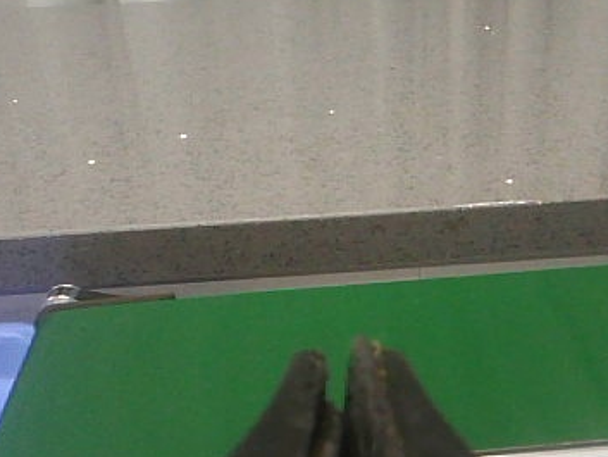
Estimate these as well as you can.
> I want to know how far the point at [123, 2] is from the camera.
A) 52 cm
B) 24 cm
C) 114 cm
C) 114 cm
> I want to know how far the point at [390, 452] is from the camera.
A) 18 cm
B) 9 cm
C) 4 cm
B) 9 cm
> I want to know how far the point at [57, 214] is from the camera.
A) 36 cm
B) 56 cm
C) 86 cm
B) 56 cm
